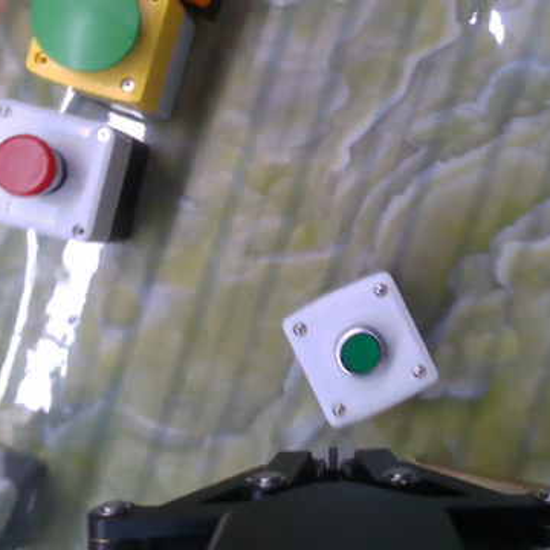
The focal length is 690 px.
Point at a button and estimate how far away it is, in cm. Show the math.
Pixel: (28, 165)
Edge pixels: (27, 135), (27, 196)
Span in pixels = 196 - 135 = 61 px
Real span ~ 3.3 cm
Distance from the camera = focal length * real span / span in pixels = 690 * 3.3 / 61 = 37.3 cm
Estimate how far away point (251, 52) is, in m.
0.465
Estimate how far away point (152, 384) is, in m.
0.474
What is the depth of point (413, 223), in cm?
46.6
